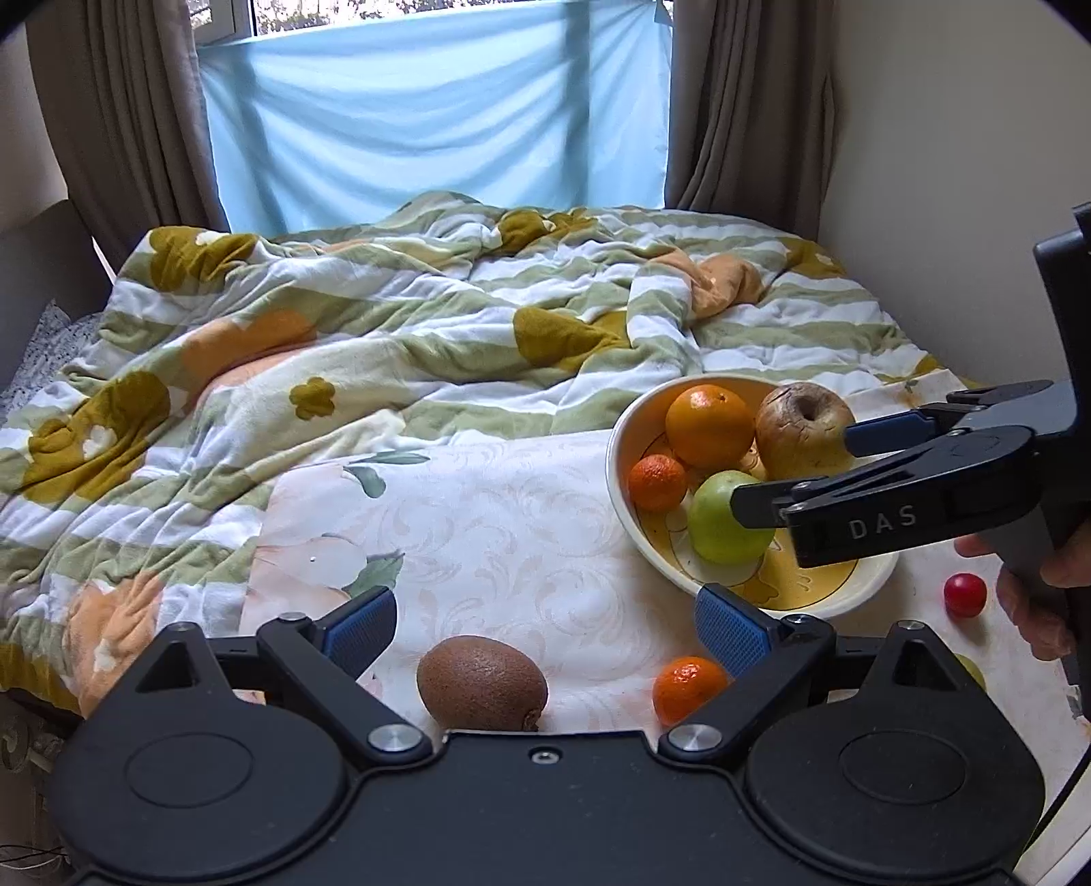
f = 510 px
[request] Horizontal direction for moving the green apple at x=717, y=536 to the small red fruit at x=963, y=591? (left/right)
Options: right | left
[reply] right
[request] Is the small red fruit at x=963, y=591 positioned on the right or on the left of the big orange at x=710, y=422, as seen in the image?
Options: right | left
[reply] right
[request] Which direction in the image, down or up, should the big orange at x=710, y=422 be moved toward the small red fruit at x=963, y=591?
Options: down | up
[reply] down
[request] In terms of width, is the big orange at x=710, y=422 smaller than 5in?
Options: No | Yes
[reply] Yes
